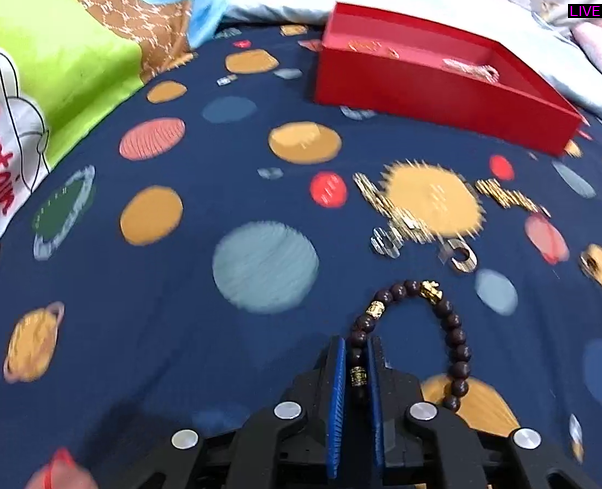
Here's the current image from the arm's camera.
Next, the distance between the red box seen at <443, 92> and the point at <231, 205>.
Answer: 0.179 m
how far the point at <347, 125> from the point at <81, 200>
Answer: 0.186 m
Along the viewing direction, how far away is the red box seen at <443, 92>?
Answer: 0.223 m
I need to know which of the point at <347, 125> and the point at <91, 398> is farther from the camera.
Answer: The point at <347, 125>
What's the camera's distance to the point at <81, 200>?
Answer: 0.172 m
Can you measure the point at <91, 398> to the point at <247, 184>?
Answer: 0.134 m
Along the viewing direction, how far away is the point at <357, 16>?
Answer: 0.372 m
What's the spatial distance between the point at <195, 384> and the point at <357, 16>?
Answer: 0.454 m
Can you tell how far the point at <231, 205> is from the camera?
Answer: 0.173 m
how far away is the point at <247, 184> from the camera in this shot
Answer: 0.184 m
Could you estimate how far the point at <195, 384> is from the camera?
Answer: 0.115 m
